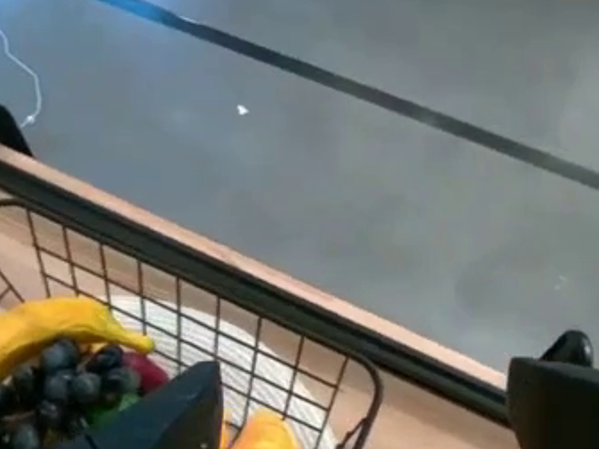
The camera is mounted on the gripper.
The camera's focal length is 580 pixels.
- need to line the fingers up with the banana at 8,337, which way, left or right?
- Left.
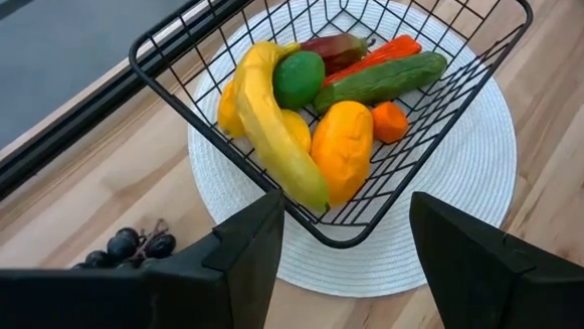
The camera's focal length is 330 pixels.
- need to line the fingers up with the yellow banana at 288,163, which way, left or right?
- Left.
